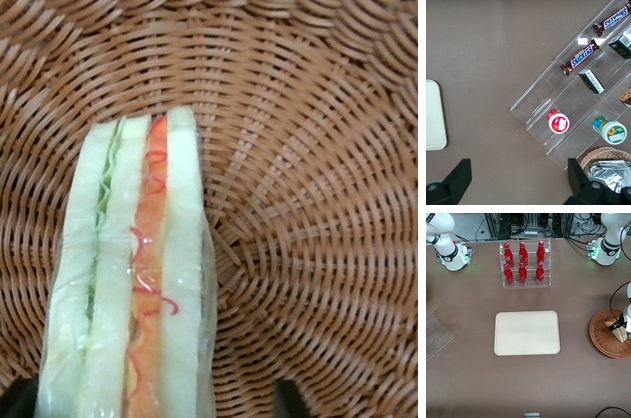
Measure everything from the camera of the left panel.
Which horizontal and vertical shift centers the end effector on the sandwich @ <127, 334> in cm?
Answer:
Left by 0.8 centimeters; up by 2.6 centimeters
